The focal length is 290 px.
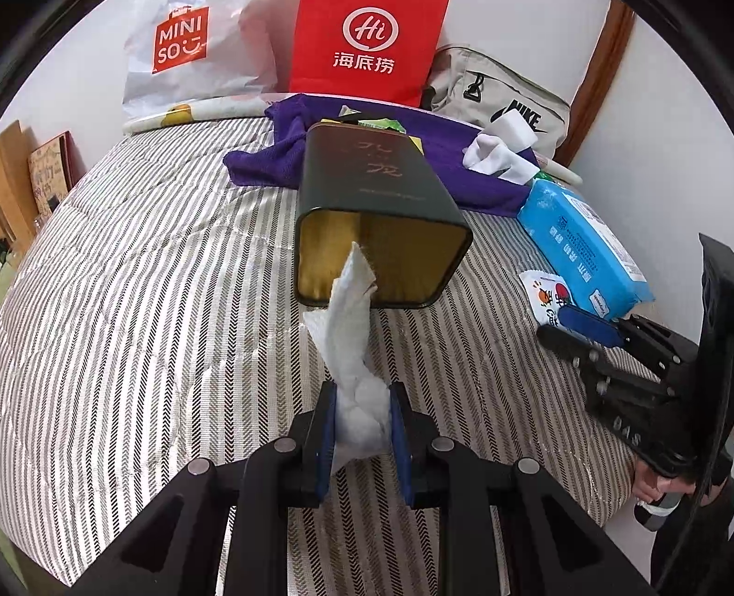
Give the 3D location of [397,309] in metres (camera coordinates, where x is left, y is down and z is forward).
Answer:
(-0.017, 0.007, 0.163)

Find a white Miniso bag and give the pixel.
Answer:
[190, 51]

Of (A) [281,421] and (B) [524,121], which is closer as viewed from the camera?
(A) [281,421]

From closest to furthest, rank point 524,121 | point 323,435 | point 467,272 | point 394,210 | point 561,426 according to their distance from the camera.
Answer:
point 323,435, point 394,210, point 561,426, point 467,272, point 524,121

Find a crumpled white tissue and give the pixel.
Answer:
(352,339)

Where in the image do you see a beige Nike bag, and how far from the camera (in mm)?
(500,103), 391 mm

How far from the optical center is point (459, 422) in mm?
129

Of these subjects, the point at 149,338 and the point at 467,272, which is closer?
the point at 149,338

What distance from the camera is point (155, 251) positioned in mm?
154

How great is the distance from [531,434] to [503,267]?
134mm

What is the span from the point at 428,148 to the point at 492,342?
0.940 ft

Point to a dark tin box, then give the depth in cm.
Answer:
(380,209), 11.1 cm

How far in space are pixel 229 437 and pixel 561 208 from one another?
0.302 metres

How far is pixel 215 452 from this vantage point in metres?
0.096

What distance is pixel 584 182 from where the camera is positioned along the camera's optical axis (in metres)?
0.573

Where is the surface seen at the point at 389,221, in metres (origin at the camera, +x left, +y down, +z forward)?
(-0.009, -0.032, 0.114)

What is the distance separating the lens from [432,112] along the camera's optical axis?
0.383 metres

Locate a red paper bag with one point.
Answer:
(371, 46)

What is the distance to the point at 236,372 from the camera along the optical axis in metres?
0.121

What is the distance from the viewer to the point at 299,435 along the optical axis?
8.0cm

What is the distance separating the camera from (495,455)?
0.395ft

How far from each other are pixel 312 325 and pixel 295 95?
34.0cm
